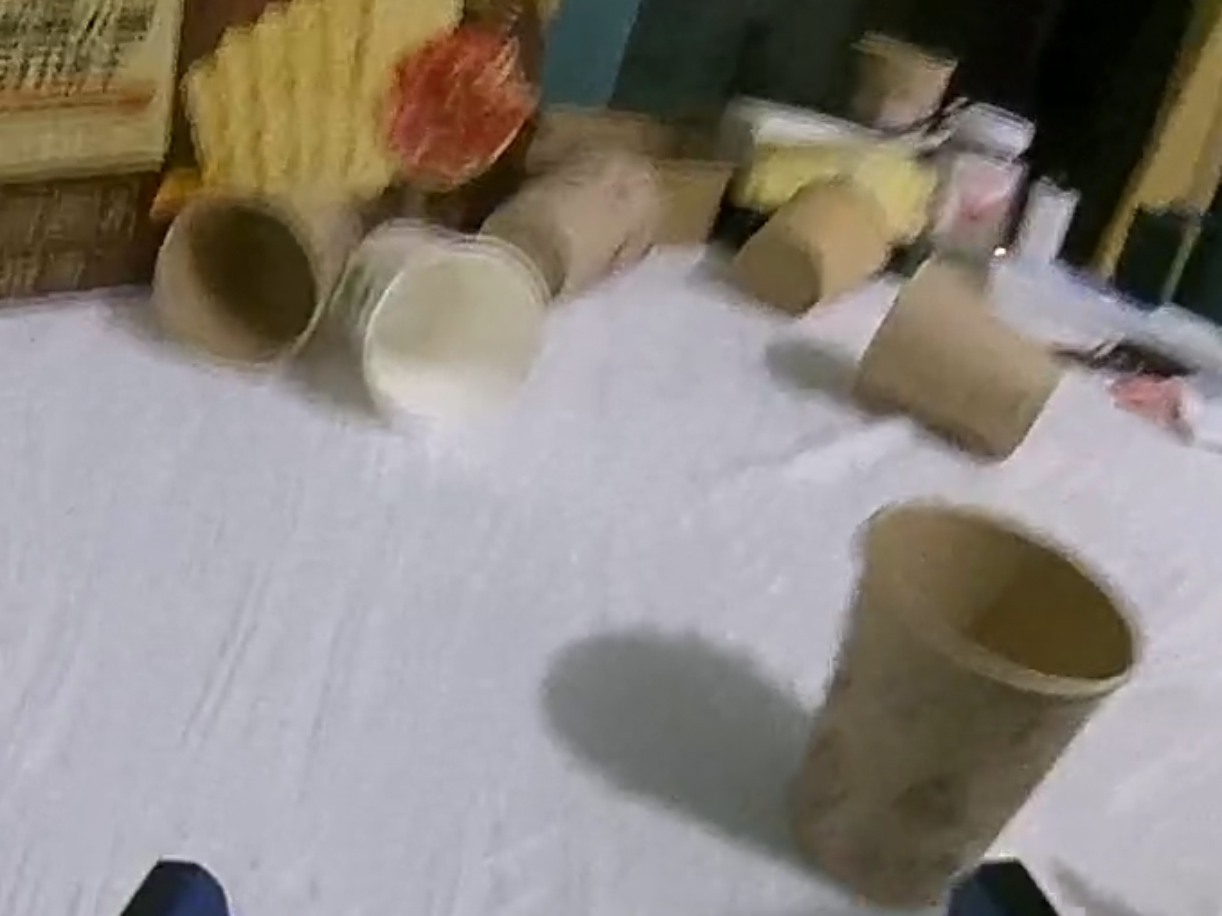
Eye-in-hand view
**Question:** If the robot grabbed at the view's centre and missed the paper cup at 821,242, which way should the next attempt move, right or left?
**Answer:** right

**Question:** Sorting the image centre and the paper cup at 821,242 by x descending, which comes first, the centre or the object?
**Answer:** the object

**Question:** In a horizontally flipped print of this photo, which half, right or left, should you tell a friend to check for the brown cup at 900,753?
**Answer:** left

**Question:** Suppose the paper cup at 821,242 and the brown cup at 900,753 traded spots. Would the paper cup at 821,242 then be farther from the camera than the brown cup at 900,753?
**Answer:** no

